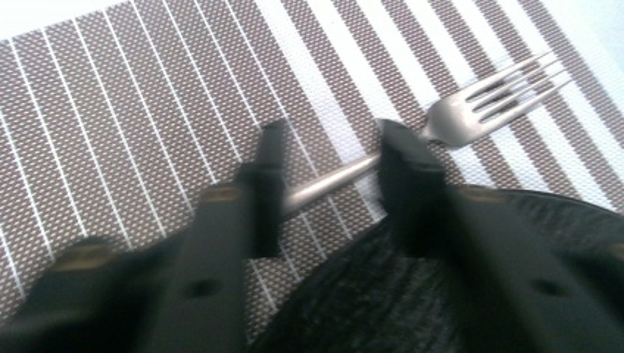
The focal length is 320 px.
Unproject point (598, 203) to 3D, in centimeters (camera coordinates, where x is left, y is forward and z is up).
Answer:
(-12.9, 14.1, -1.2)

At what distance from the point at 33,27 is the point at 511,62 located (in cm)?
21.4

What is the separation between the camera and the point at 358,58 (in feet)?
0.478

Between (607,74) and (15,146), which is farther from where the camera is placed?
(607,74)

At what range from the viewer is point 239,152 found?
13.0cm

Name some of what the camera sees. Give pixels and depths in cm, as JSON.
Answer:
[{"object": "striped placemat", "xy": [111, 111], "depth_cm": 12.8}, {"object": "fork", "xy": [442, 116], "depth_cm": 14.2}]

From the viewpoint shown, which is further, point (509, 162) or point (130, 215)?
point (509, 162)

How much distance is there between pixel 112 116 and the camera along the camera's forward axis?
127mm

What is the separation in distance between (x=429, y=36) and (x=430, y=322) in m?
0.127

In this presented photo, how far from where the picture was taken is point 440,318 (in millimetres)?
109

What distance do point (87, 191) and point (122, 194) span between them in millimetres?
13

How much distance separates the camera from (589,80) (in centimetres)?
15.6

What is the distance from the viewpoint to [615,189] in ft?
0.473

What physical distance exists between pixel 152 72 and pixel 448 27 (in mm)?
139

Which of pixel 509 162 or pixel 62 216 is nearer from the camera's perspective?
pixel 62 216

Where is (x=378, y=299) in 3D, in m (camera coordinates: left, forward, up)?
(-0.023, 0.106, -0.041)

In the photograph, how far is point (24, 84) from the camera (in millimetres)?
126

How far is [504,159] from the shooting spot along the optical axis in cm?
14.2
